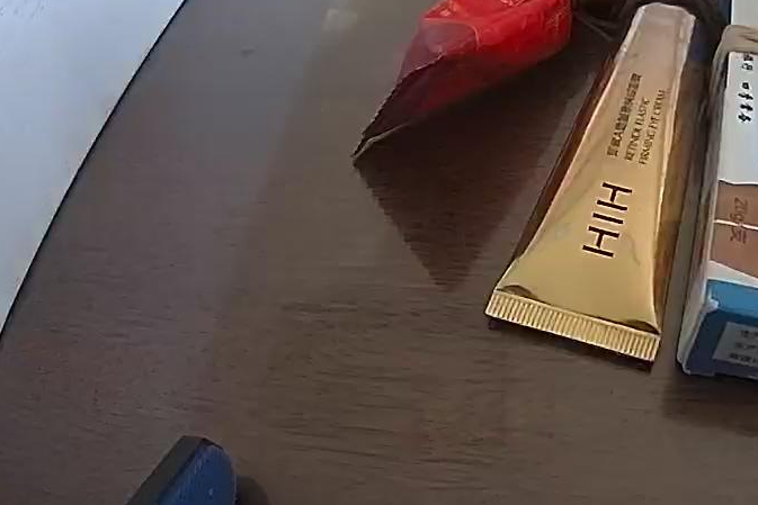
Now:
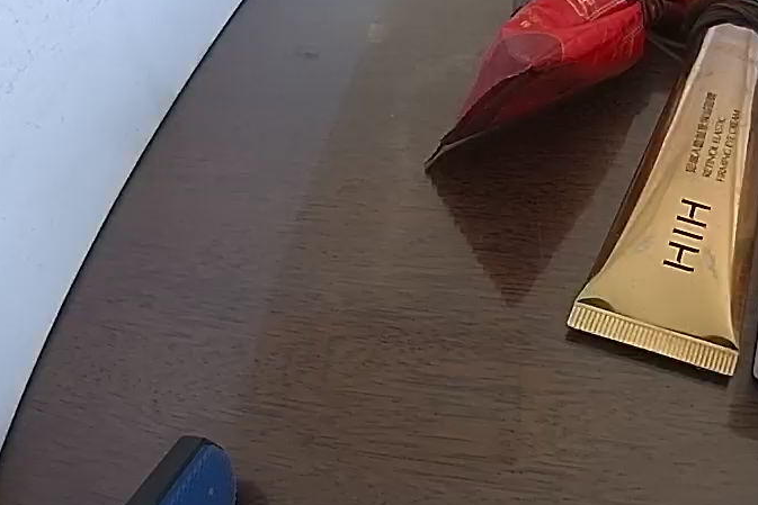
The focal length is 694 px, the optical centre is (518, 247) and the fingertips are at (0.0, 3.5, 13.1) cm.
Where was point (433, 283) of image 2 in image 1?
[359, 275]
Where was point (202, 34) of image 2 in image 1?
[143, 35]
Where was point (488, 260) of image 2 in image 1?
[418, 250]
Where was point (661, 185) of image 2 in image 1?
[583, 169]
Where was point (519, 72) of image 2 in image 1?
[432, 62]
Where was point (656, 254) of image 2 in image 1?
[575, 240]
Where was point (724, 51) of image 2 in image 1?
[653, 31]
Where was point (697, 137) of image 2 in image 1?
[620, 120]
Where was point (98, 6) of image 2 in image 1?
[35, 14]
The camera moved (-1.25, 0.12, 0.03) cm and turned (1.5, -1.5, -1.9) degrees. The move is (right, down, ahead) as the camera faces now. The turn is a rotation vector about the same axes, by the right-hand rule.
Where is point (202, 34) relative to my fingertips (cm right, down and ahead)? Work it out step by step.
In image 1: (143, 35)
Lens distortion: too large to triangulate
Estimated depth ≈ 19.4 cm
Right of the camera ≈ -9.9 cm
Down from the camera ≈ -6.7 cm
Offset = (right, down, depth) − fingertips = (-9.9, -6.7, 19.4) − (0.0, 3.5, 13.1) = (-9.9, -10.2, 6.3) cm
Would closing now pinch that exact spot? no
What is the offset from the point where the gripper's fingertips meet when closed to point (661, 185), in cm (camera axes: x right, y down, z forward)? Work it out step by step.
In image 1: (583, 169)
Lens distortion: small
Without the rotation = (583, 169) rotated by (-1.5, 1.5, 1.9) degrees = (603, 190)
Shift in x = 603 − 661 = -58 px
Pixels from centre = 603 − 518 = 85 px
Depth = (focal length × move right − pixels from centre × move ahead) / shift = (694 × (-1.25) − 85 × 0.03) / (-58) = (-867.5 − 2.55) / (-58) = -870.05 / (-58) = 15.0 cm
Right of the camera = (x − centre x) × depth / focal length = (661 − 518) × 15.0 / 694 = 3.1 cm
Down from the camera = (y − centre y) × depth / focal length = (185 − 247) × 15.0 / 694 = -1.3 cm
Offset = (right, down, depth) − fingertips = (3.1, -1.3, 15.0) − (0.0, 3.5, 13.1) = (3.1, -4.8, 1.9) cm
Would closing now pinch that exact spot? no
